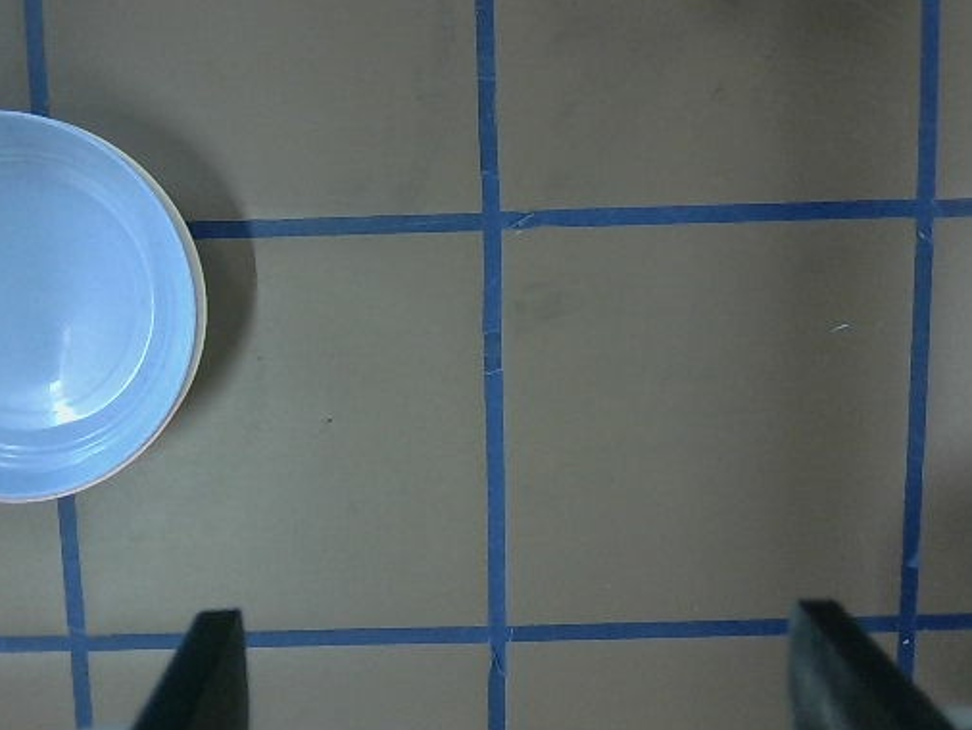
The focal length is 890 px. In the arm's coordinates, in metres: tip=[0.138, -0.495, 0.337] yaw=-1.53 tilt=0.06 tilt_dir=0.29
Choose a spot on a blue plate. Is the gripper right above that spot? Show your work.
Blue plate: pixel (10, 304)
Spot straight below the gripper: (478, 374)
Error right in the picture ≈ -0.259 m
Error up in the picture ≈ 0.046 m
Picture right, in the arm's axes = (cos(yaw), sin(yaw)) = (cos(-1.53), sin(-1.53)) = (0.041, -0.999)
Picture up, in the arm's axes = (-sin(yaw), cos(yaw)) = (0.999, 0.041)
Move = error right * picture right + error up * picture up = -0.259 * (0.041, -0.999) + 0.046 * (0.999, 0.041) = (0.035, 0.261) m
New position = tip + move = (0.138, -0.495) + (0.035, 0.261) = (0.173, -0.234) m
Distance to move = sqrt(0.035^2 + 0.261^2) = 0.263 m
Lined up (within 0.02 m)? 0.263 >= 0.02, so no
